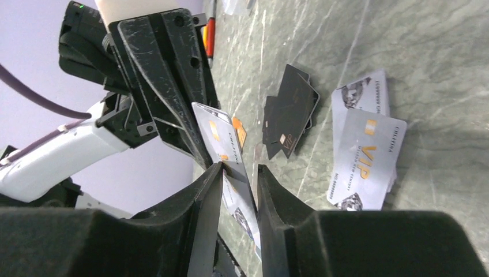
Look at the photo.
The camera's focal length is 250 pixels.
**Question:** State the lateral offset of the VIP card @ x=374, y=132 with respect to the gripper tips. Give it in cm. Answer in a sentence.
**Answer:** My estimate is 9.8 centimeters right.

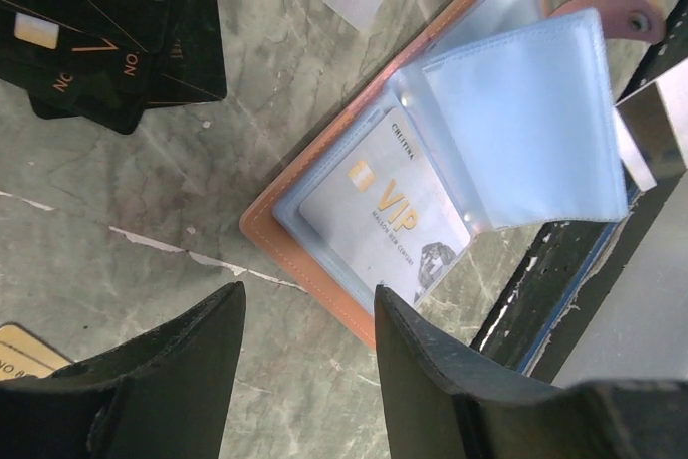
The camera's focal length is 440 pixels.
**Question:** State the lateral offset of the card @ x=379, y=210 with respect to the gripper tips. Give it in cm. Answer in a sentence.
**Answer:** My estimate is 2.7 centimeters right.

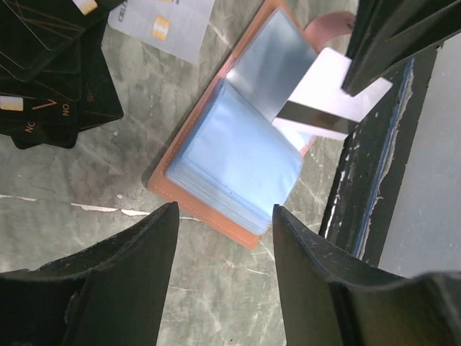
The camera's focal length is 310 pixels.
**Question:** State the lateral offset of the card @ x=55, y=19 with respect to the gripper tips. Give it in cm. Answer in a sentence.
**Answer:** My estimate is 7.7 centimeters left.

